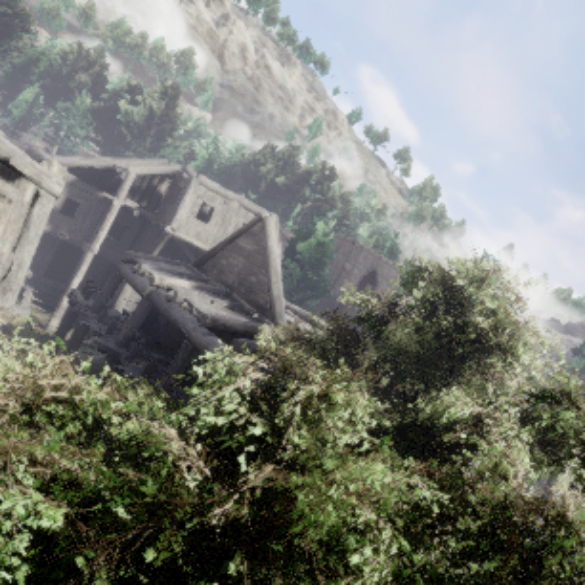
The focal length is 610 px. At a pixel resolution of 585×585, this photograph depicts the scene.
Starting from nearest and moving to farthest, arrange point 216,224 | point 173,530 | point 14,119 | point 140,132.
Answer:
point 173,530 < point 216,224 < point 140,132 < point 14,119

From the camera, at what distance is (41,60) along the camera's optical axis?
86456mm

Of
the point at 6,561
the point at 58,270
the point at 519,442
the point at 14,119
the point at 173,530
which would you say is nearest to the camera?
the point at 6,561

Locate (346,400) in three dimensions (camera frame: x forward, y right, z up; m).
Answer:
(5.72, 0.53, -1.03)

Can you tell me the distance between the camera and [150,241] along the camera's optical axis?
33959 mm

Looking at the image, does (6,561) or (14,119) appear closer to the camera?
(6,561)

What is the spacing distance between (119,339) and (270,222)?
20.9ft

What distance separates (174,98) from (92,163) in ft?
134

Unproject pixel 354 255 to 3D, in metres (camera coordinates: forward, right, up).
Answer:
(53.57, 5.62, 3.08)

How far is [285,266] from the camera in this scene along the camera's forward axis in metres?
40.1

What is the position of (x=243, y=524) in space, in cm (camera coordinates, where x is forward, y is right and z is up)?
(336, -26, -129)

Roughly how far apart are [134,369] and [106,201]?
1806 cm

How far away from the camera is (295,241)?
40.0 meters

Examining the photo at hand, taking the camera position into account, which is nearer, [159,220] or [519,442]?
[519,442]

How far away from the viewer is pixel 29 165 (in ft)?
43.1

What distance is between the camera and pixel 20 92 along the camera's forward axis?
8646 cm

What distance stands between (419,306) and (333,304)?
4000 cm

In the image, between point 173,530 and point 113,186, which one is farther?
point 113,186

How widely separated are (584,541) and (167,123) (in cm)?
7337

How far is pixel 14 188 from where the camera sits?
42.9ft

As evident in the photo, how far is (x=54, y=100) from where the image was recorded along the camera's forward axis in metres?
85.5

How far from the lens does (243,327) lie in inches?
718

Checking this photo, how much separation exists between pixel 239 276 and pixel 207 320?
4.94 meters
